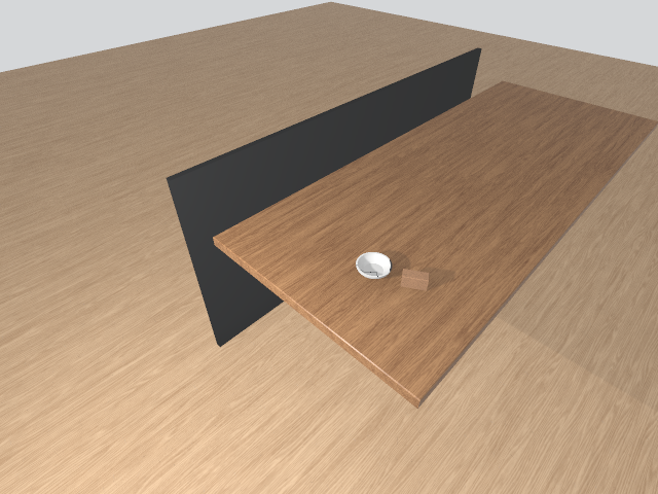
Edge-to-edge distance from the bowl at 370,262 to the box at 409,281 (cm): 2.4 cm
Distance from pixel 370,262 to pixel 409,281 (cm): 10.8 cm
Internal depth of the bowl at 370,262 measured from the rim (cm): 1.9 cm
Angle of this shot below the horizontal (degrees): 41 deg
